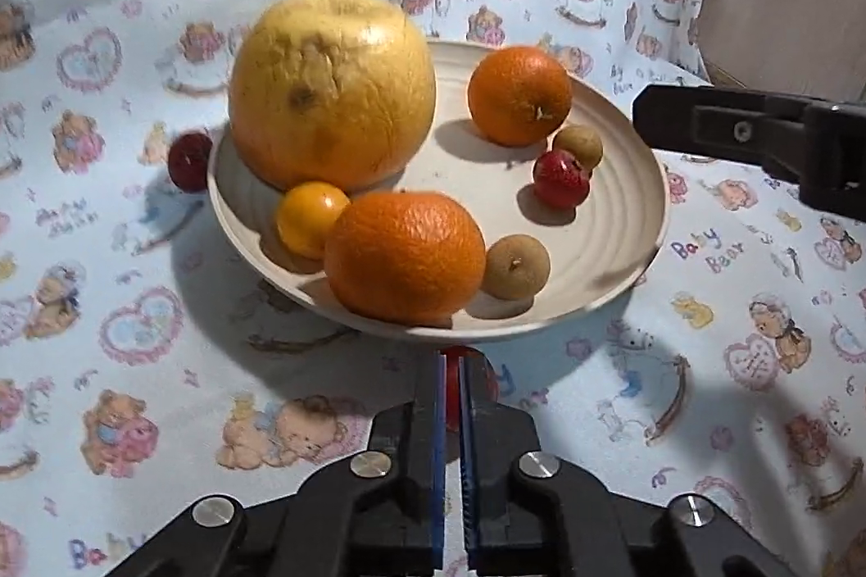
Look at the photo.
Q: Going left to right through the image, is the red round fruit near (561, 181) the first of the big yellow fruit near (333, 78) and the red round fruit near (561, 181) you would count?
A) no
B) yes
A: A
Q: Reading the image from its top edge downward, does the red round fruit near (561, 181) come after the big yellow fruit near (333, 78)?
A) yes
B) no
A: A
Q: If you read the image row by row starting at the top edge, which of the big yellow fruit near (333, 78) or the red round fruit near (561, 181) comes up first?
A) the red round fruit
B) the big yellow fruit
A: B
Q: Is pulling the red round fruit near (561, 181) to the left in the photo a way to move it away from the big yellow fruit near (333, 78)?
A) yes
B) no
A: B
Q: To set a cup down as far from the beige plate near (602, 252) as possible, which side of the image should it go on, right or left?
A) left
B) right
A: A
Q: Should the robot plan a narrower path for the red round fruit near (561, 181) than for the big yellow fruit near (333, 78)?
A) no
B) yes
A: B
